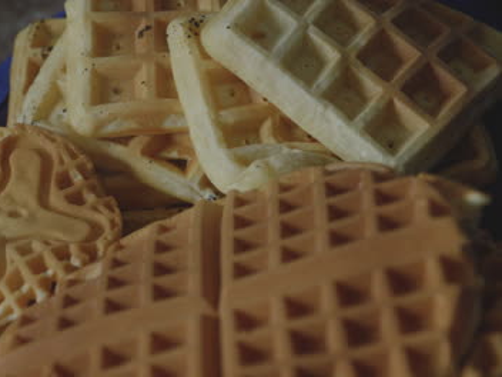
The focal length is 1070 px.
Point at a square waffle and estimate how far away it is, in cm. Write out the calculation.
Location: (117, 152)
Edges: (30, 87), (214, 197)
Apparent size = √((214 − 30)² + (197 − 87)²) = 214 px
Actual size ≈ 9.1 cm
Distance from the camera = focal length × actual size ÷ apparent size = 1070 × 9.1 ÷ 214 = 45.5 cm
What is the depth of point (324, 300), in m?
0.343
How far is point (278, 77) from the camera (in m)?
0.424
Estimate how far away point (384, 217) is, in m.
0.359
